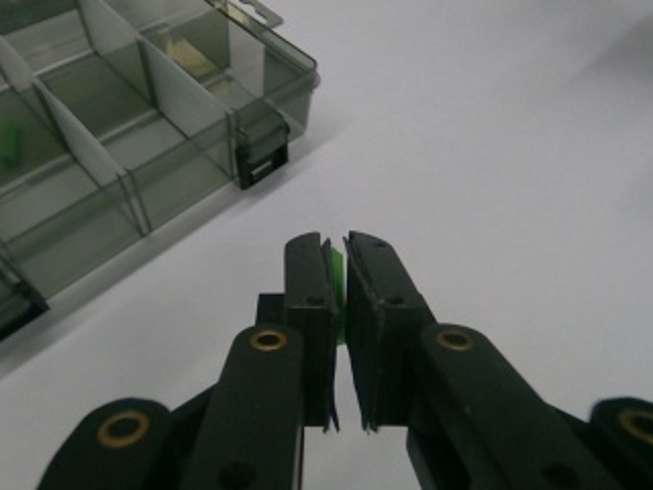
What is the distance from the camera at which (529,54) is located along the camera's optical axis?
0.294 meters

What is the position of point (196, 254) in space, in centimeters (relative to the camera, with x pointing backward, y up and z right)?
(-18.3, -0.4, -5.5)

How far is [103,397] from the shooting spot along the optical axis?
148 mm

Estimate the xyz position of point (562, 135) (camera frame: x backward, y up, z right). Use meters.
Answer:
(-0.256, 0.060, 0.129)

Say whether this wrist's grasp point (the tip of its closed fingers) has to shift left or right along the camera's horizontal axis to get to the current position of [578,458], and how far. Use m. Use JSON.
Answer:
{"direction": "right", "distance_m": 0.028}

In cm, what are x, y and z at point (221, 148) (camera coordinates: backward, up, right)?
(-17.6, 3.9, -4.3)

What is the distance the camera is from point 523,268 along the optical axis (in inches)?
8.05

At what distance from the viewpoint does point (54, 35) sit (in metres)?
0.219

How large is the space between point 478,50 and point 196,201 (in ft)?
0.686

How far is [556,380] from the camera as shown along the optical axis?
0.179 metres

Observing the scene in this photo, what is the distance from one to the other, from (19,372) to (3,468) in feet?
0.101

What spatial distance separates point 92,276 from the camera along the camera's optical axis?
0.556 ft

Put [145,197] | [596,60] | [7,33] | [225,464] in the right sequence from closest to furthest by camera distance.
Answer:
[225,464], [145,197], [7,33], [596,60]

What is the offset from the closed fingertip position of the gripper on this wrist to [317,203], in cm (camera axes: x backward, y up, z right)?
(-9.3, 2.7, -0.4)

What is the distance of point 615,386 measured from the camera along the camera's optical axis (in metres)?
0.181

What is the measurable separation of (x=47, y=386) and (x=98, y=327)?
26 millimetres

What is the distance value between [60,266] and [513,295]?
18.2 centimetres

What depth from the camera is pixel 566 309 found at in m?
0.196

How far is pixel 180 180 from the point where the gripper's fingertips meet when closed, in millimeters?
88

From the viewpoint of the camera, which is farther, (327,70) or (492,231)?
(327,70)

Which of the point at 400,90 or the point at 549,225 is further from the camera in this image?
the point at 400,90

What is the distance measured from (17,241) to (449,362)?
0.133 meters

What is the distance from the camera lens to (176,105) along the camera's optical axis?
0.201 metres

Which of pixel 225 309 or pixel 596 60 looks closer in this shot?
pixel 225 309

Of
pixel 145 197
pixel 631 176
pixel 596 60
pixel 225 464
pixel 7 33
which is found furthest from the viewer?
pixel 596 60

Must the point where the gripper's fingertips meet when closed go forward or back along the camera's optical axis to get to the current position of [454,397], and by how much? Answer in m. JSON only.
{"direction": "back", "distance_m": 0.053}

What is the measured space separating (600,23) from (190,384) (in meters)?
0.356
